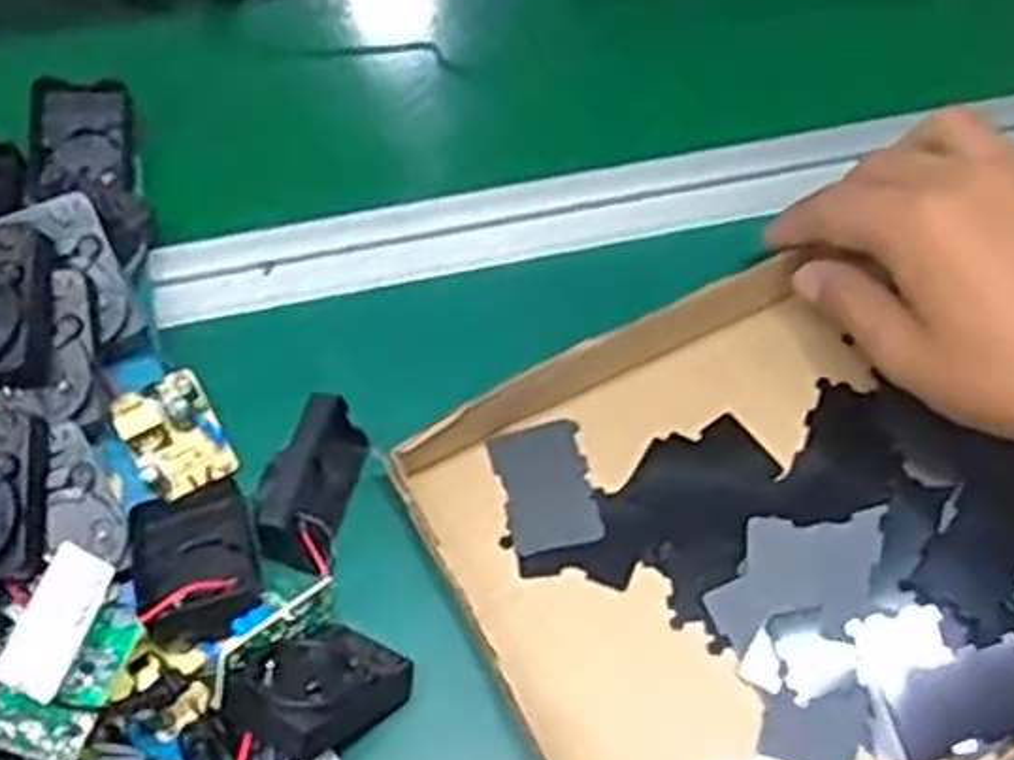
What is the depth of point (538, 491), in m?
0.44
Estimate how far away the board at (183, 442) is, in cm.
43.8
